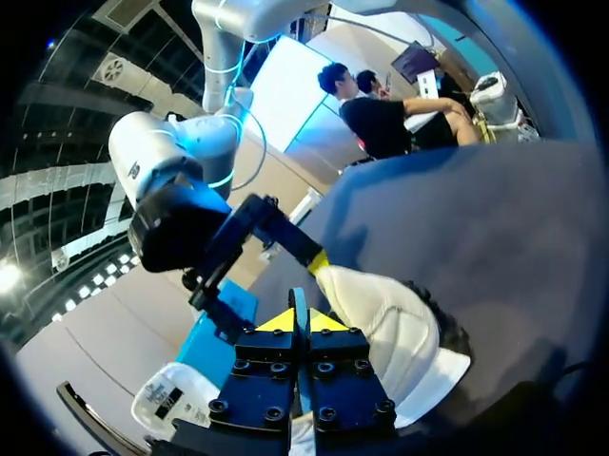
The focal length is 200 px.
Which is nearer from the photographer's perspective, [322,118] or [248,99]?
[248,99]

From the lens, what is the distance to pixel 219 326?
171 mm

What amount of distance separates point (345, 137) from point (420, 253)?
6.133 ft

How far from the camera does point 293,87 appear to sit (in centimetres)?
143.4

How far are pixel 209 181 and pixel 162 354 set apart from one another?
6.414 feet

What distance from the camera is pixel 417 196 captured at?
29.2 centimetres

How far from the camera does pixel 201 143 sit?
0.249 m

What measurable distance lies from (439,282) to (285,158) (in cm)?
217.9

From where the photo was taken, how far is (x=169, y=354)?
1341mm

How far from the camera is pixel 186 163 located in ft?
0.598

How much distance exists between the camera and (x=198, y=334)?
382 millimetres

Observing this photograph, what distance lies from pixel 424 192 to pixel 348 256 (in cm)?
18.1

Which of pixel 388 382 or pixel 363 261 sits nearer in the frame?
pixel 388 382

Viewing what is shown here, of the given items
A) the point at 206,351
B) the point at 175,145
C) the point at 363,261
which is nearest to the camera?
the point at 175,145

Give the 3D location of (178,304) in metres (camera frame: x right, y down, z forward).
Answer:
(-1.480, 0.861, 1.950)

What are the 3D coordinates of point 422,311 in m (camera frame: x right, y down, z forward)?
(0.066, 0.044, 0.092)

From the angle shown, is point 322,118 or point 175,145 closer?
point 175,145

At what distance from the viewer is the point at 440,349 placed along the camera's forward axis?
9.1 cm

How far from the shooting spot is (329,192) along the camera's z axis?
0.918 metres

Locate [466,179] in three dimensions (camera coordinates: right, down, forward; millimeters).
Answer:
(223, -72, 200)

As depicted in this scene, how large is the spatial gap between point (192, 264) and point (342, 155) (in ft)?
6.614

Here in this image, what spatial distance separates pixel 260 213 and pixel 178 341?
2.188 meters

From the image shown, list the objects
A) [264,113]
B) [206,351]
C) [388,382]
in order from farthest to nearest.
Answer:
[264,113] → [206,351] → [388,382]
